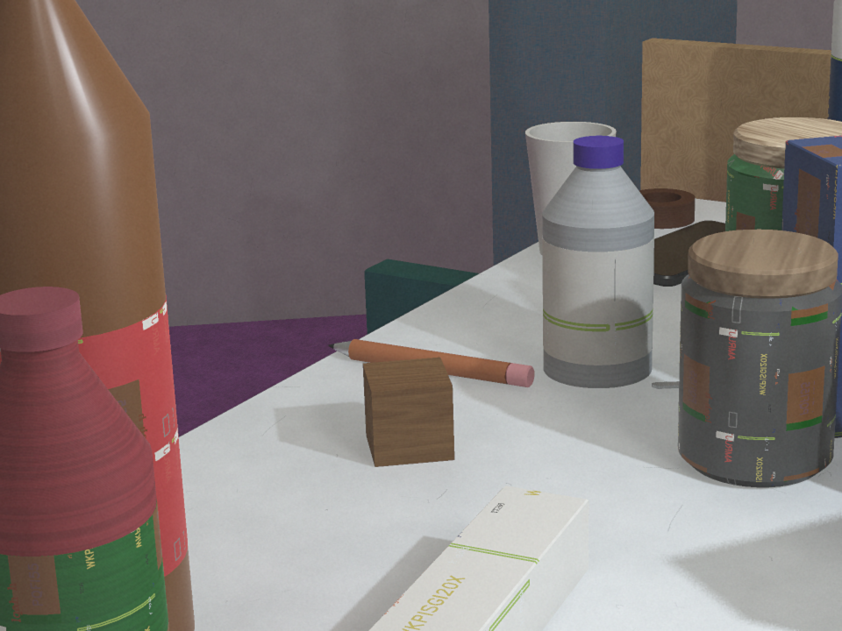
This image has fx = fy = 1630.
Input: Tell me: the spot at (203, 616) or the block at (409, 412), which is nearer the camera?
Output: spot at (203, 616)
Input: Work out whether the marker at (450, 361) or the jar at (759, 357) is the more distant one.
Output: marker
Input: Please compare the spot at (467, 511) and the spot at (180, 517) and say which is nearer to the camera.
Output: spot at (180, 517)
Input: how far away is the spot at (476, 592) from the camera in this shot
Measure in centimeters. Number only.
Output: 67.4
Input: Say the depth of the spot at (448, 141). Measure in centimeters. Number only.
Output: 364.4
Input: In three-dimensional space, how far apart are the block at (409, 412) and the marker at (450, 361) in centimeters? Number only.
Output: 13.0
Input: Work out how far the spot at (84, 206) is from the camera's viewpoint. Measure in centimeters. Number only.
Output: 62.1
